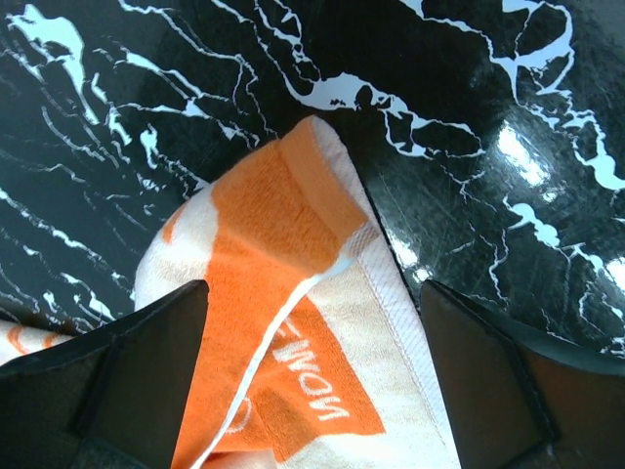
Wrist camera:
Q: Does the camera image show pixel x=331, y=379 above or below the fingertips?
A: below
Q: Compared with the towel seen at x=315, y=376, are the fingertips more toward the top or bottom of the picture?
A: top
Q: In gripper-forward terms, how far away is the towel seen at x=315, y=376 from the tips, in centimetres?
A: 1.5
